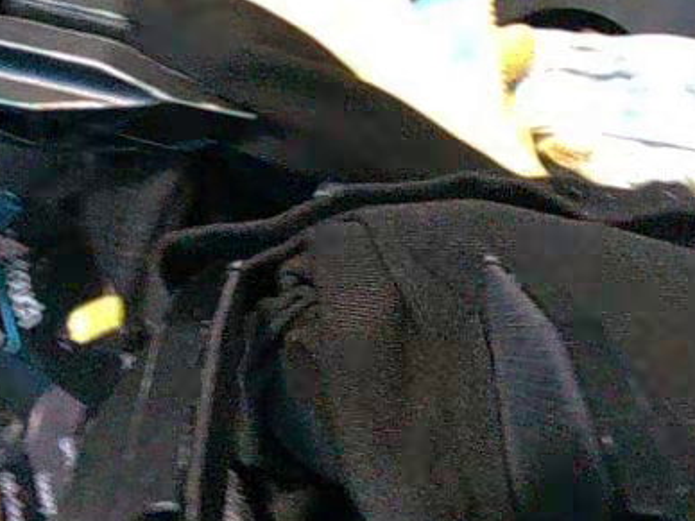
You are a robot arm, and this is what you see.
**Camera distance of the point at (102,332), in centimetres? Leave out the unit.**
13.3

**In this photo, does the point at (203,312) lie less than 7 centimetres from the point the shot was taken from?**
no

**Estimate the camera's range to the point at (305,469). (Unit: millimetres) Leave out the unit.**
101

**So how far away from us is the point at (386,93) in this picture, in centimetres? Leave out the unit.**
13.3

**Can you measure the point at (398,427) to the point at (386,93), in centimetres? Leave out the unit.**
6.6

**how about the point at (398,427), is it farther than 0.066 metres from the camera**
yes

